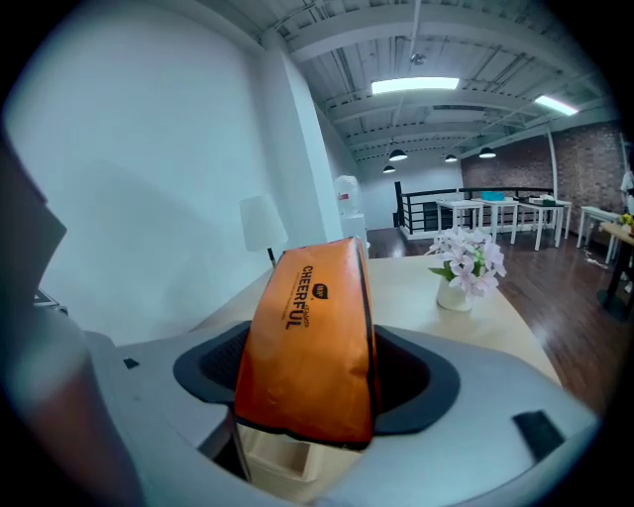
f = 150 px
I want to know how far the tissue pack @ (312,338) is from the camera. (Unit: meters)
It's 0.079 meters away.

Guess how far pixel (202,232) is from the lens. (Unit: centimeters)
50.9 centimeters from the camera.

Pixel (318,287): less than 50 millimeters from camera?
no

